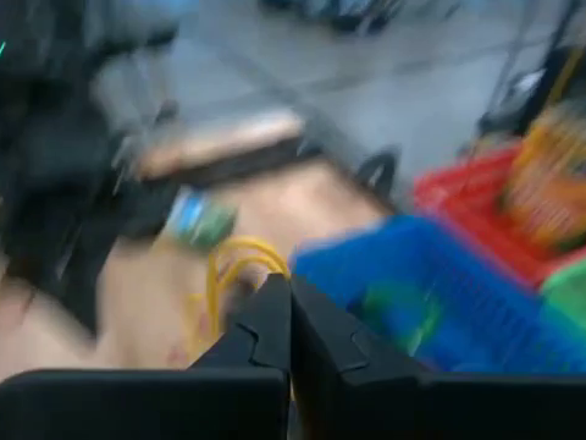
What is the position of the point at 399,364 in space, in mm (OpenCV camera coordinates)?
(16, 22, 62)

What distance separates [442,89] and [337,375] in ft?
11.46

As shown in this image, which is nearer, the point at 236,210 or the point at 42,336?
the point at 42,336

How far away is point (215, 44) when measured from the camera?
156.20 inches

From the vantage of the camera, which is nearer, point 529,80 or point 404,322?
point 404,322

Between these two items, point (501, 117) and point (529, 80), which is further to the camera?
point (529, 80)

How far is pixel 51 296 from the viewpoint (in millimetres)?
245

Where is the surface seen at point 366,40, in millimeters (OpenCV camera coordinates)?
(746, -1836, 4145)

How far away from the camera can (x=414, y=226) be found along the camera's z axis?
11.15 inches

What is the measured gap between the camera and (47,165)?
0.780ft

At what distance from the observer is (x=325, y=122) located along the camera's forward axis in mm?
2700

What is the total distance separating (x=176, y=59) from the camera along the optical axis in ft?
11.87

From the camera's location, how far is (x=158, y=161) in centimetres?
67.2

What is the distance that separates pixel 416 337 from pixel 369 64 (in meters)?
3.69

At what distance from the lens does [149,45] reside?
0.87 meters

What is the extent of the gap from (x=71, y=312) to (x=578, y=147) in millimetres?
371

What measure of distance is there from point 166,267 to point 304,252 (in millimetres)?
299

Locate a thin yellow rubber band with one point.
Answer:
(232, 275)
